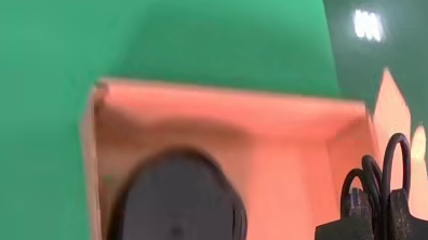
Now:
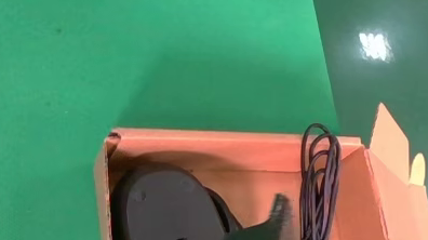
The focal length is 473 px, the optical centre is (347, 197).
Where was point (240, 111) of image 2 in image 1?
[237, 73]
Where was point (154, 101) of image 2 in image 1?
[145, 56]
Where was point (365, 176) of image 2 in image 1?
[370, 146]
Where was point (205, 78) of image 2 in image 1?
[201, 35]
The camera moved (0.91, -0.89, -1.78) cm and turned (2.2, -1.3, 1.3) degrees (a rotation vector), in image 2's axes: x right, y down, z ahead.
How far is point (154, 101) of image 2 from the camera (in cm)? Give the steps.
Match in image 1: (145, 56)
Lens distortion: small
With the camera's turn undone = (145, 56) rotated by (-2.2, 1.3, -1.3) degrees = (157, 81)
Parallax in y = 81 - 101 = -20 px
Pixels from centre = 81 - 197 = -116 px
Depth = (focal length × move down - pixels from centre × move ahead) / parallax = (473 × (-0.89) - (-116) × (-1.78)) / (-20) = (-420.97 - 206.48) / (-20) = -627.45 / (-20) = 31.4 cm
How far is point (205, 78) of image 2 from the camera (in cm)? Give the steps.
Match in image 1: (201, 35)
Lens distortion: small
With the camera's turn undone = (201, 35) rotated by (-2.2, 1.3, -1.3) degrees = (211, 59)
Parallax in y = 59 - 78 = -19 px
Pixels from centre = 59 - 197 = -138 px
Depth = (focal length × move down - pixels from centre × move ahead) / parallax = (473 × (-0.89) - (-138) × (-1.78)) / (-19) = (-420.97 - 245.64) / (-19) = -666.61 / (-19) = 35.1 cm
